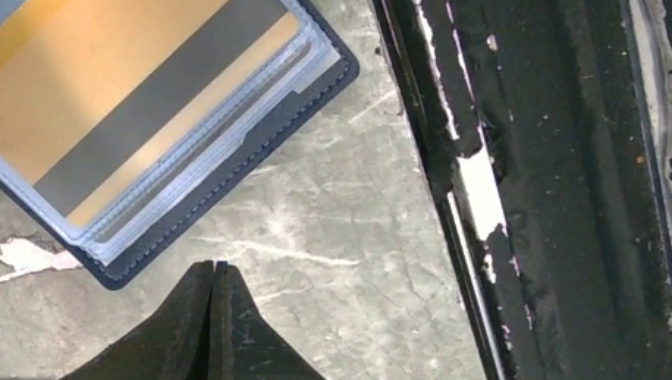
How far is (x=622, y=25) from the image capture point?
0.687 ft

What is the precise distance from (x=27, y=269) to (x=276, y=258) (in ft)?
0.263

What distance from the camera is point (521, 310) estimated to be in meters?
0.231

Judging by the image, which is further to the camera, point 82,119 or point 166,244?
point 166,244

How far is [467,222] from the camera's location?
0.218 metres

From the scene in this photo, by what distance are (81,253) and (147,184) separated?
0.103 feet

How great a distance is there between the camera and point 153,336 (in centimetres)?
9.3

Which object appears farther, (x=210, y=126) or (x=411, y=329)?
(x=411, y=329)

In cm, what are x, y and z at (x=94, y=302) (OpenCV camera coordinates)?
(-7.9, 3.7, 19.7)

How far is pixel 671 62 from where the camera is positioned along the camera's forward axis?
211 millimetres

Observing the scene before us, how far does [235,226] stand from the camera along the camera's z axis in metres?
0.200

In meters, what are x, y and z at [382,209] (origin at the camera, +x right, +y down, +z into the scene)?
(0.014, 0.006, 0.210)

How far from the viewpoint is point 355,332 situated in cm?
22.0

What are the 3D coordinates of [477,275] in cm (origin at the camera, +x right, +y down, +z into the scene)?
(4.7, 2.9, 22.4)

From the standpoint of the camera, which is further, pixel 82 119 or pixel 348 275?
pixel 348 275

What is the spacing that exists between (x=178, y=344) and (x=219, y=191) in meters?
0.107

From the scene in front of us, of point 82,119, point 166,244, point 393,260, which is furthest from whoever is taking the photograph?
point 393,260

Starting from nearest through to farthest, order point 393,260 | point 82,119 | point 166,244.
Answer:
1. point 82,119
2. point 166,244
3. point 393,260

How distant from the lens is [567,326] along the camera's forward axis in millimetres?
236

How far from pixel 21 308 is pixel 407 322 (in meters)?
0.130

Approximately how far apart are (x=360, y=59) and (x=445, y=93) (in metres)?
0.029

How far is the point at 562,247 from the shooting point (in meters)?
0.227

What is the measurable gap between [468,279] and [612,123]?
68mm
